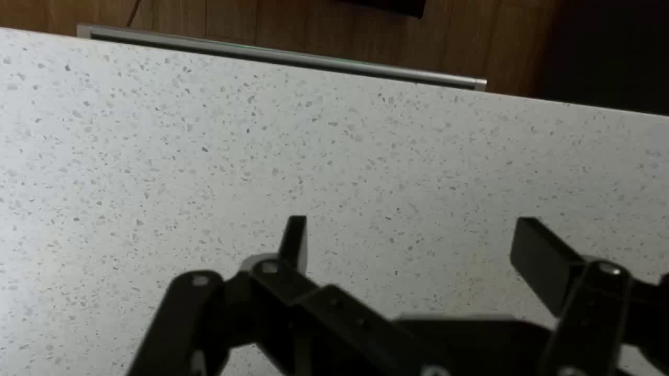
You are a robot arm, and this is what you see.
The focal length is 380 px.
How far from the camera would you say the spot at pixel (471,315) is?

0.310 m.

Straight-line distance, the spot at pixel (21,15) to the spot at pixel (85,115)?

0.778 m.

Let me know the depth of the spot at pixel (83,339).

0.288 m.

How far back is the spot at pixel (89,303) relative to the spot at pixel (85,115), as seen by the camera?

0.038 m.

Okay, the spot at pixel (11,340) versus the spot at pixel (88,101): which one's closer to the camera?

The spot at pixel (88,101).

I want to know how far the spot at pixel (21,15) is from the camera.

0.774 m.

